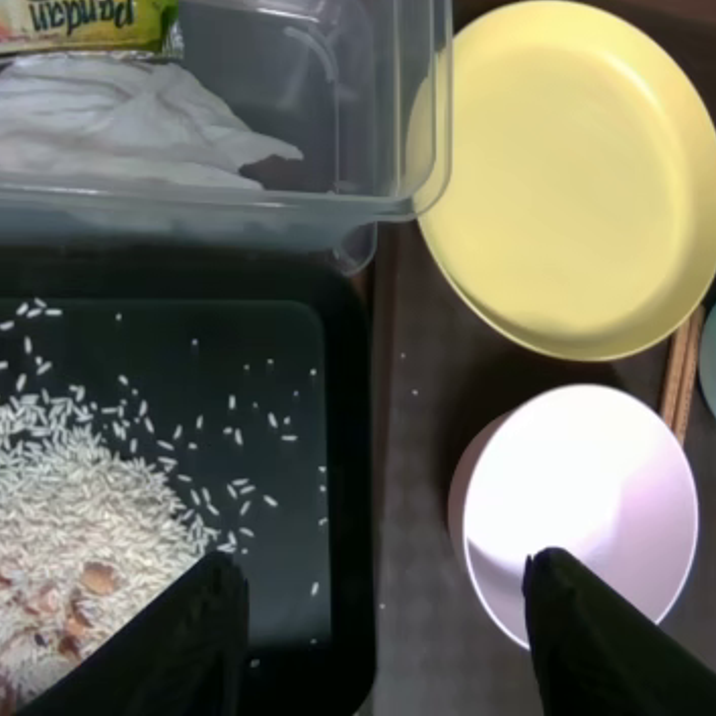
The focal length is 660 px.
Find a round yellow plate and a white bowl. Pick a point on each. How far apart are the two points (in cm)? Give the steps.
Round yellow plate: at (573, 226), depth ≈ 35.0 cm
White bowl: at (573, 475), depth ≈ 33.7 cm
Offset across the image ≈ 13.0 cm
Depth offset = 35.0 - 33.7 = 1.3 cm
Distance = √(offset across the image² + depth offset²) = √(13.0² + 1.3²) = 13.1 cm
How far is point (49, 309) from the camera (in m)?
0.274
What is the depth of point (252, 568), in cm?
29.1
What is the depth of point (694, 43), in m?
0.386
